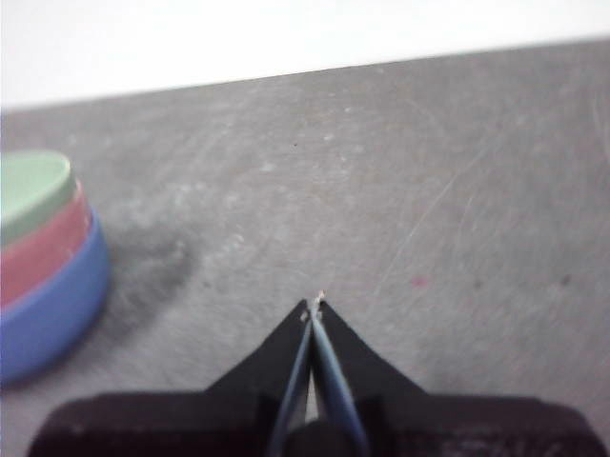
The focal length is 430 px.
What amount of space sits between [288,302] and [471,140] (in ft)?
0.874

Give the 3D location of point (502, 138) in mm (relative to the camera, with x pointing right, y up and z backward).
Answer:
(190, 89, -431)

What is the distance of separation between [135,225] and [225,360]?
0.210 meters

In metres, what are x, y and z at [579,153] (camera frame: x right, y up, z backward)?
(0.237, 0.065, -0.384)

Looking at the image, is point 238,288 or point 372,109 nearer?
point 238,288

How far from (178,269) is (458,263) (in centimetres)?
21.7

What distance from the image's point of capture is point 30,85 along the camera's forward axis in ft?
2.773

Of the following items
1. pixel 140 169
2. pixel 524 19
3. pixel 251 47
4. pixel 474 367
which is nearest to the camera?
pixel 474 367

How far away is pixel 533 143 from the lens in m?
0.413

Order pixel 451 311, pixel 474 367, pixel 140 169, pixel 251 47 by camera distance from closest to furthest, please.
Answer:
pixel 474 367, pixel 451 311, pixel 140 169, pixel 251 47

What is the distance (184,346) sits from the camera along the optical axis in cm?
28.5

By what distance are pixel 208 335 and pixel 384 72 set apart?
1.720 ft

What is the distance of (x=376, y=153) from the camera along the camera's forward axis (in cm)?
45.4

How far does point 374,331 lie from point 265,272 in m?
0.102

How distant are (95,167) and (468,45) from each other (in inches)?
23.11

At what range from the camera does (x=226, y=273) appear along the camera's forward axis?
33.6cm

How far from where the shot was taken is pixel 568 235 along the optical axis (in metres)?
0.303

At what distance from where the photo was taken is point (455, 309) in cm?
26.8

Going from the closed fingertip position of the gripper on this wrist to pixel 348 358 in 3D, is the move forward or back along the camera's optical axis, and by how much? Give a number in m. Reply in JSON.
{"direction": "back", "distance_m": 0.031}

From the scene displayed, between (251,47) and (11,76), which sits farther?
(11,76)

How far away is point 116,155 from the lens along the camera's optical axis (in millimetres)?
579

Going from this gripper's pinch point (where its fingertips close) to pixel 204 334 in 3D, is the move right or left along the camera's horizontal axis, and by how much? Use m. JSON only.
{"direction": "left", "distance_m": 0.074}

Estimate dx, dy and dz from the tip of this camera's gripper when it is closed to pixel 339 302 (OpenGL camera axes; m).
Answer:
(0.017, -0.021, -0.168)

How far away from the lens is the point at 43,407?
0.264 meters

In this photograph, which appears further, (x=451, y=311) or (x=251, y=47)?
(x=251, y=47)

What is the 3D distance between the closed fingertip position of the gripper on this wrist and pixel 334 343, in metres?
0.025

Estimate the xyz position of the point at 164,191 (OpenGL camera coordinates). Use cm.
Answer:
(-16.1, 3.8, -46.7)
